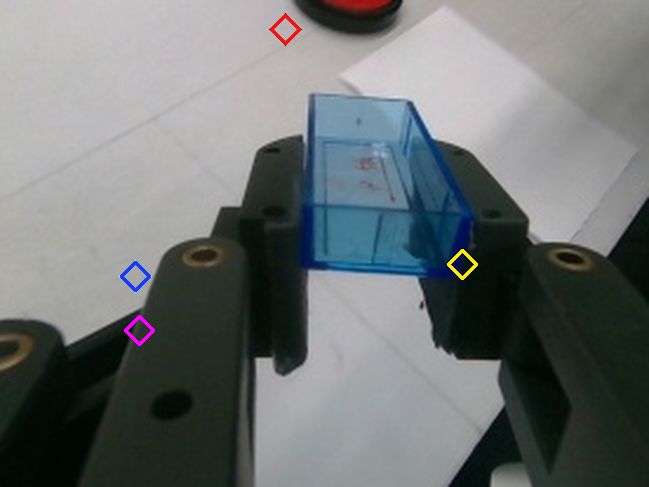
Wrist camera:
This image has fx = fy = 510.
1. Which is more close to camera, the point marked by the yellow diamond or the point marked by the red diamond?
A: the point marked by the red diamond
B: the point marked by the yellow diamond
B: the point marked by the yellow diamond
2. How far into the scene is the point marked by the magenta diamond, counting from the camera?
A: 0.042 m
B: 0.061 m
B: 0.061 m
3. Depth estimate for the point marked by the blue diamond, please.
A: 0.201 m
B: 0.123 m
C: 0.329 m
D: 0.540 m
A: 0.201 m
